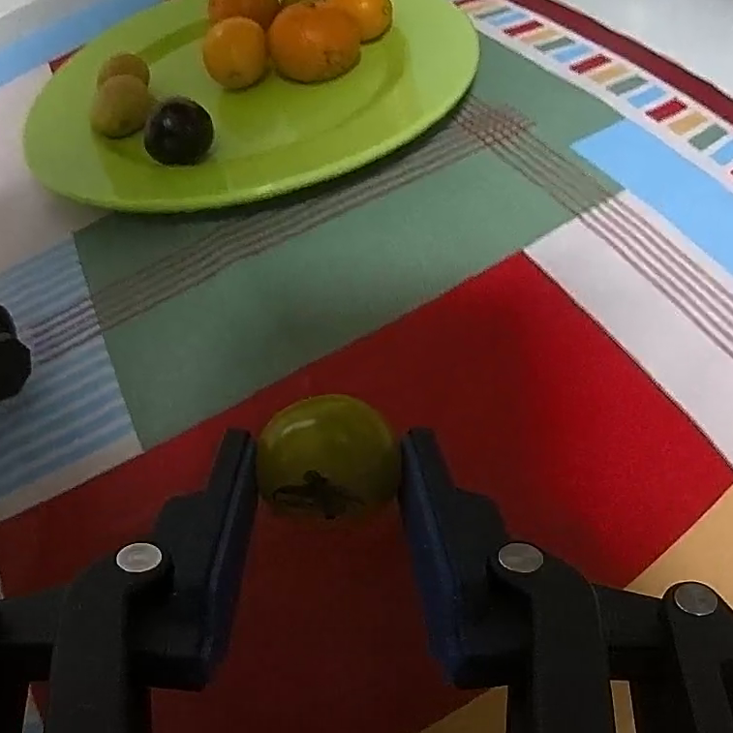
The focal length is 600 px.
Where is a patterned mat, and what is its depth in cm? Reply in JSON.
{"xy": [513, 394], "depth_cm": 15.5}
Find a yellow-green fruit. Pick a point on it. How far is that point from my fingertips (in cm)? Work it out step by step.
Where the fingertips would meet: at (332, 448), depth ≈ 12.9 cm
Yellow-green fruit: at (329, 459), depth ≈ 11.0 cm
Ahead = object depth − fingertip depth = 11.0 − 12.9 = -1.9 cm
Right of the fingertips ≈ -0.1 cm
Down from the fingertips ≈ -0.3 cm
Straight-line distance = √(ahead² + right² + down²) = √((-1.9)² + (-0.1)² + (-0.3)²) = 1.9 cm
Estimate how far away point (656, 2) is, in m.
0.313
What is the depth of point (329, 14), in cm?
24.9
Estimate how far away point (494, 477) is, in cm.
14.0
